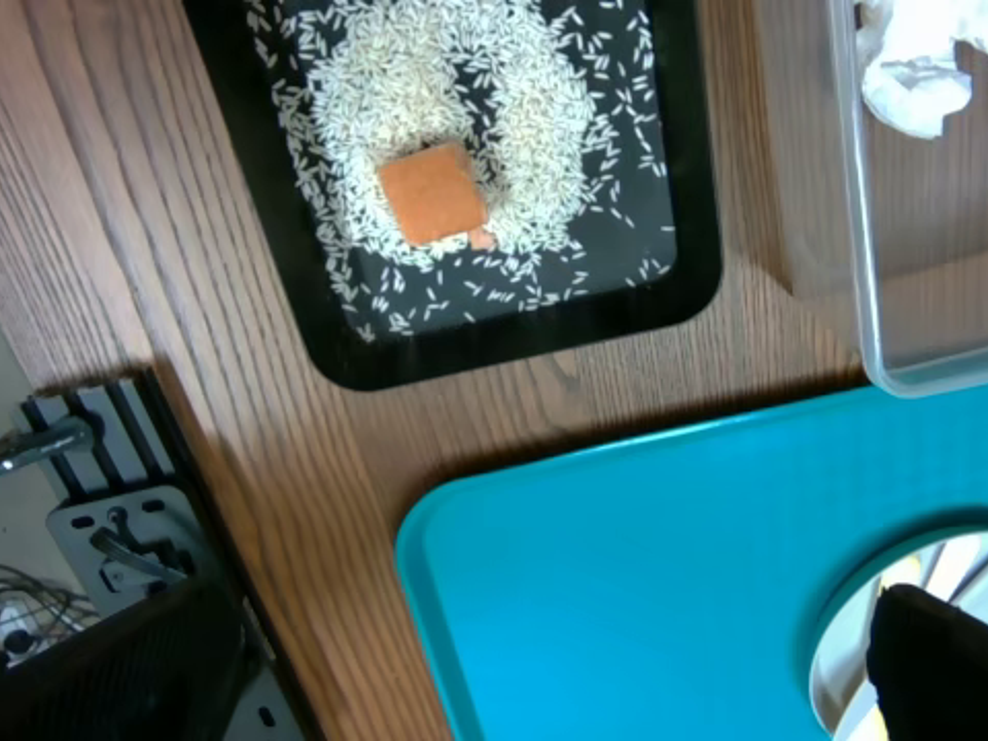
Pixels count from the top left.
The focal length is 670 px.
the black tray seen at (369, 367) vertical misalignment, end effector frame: 6.8 centimetres down
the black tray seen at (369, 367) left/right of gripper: left
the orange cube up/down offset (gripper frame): 2.0 centimetres up
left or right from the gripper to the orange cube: left
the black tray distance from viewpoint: 32.5 centimetres
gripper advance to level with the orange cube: 21.7 centimetres
